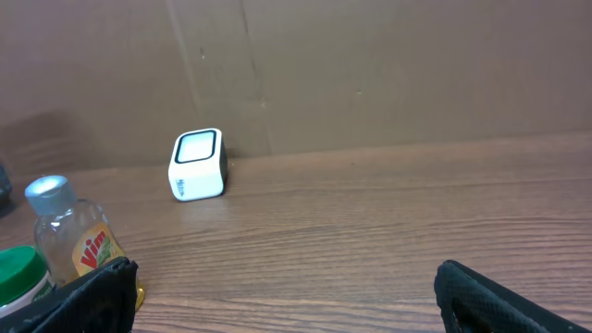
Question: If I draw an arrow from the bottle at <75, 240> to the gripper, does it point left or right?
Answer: right

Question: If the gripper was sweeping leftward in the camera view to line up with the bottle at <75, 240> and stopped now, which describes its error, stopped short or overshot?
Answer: stopped short

